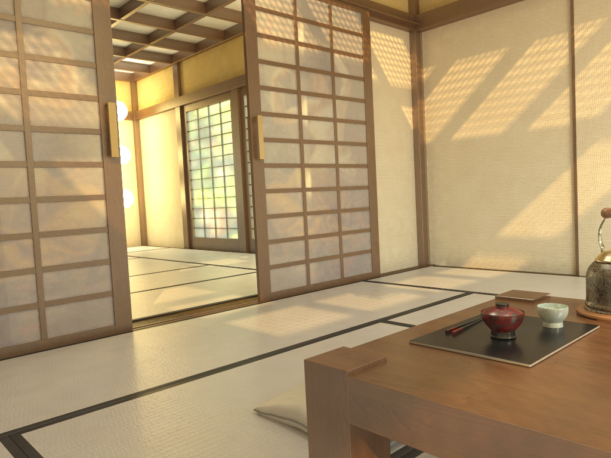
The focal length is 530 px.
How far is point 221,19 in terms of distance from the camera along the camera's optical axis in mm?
6774

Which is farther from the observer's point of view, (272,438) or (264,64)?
(264,64)

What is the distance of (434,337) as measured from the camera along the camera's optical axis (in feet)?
4.28

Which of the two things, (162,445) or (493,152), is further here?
(493,152)

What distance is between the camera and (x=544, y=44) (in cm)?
422

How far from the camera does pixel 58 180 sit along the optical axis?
278 centimetres

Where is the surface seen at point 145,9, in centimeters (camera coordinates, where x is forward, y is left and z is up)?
(627, 189, 261)

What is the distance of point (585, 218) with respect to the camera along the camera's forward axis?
4078mm

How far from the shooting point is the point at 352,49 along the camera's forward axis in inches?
170

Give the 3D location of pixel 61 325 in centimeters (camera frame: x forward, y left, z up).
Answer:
(280, 129, -51)

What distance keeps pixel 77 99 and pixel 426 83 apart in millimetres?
3312

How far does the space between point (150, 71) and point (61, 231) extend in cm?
666

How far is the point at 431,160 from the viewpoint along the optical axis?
16.6 ft

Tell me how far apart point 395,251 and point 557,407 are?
159 inches

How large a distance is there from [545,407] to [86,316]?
101 inches

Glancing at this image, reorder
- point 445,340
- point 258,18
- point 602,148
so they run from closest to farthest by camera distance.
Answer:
point 445,340 → point 258,18 → point 602,148

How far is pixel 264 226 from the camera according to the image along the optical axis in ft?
12.2

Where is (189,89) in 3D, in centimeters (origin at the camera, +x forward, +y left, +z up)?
(806, 177, 213)

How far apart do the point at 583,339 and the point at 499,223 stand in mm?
3535

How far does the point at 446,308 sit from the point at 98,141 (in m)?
2.22

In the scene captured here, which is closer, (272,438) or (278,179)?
(272,438)

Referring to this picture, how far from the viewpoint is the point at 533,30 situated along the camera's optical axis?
4.28 metres

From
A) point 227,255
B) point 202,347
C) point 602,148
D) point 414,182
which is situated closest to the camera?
point 202,347
